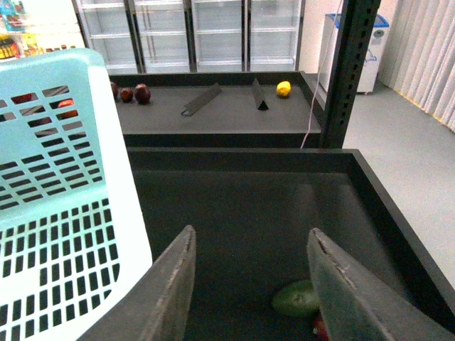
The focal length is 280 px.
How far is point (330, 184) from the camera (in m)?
0.81
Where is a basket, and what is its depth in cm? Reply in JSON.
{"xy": [75, 248], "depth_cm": 35.9}
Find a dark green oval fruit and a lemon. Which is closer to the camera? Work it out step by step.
Dark green oval fruit: at (297, 301), depth ≈ 46.7 cm
Lemon: at (283, 88), depth ≈ 138.0 cm
Comparison: 46.7 < 138.0
Answer: dark green oval fruit
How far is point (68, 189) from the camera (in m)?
0.40
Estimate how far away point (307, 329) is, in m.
0.46
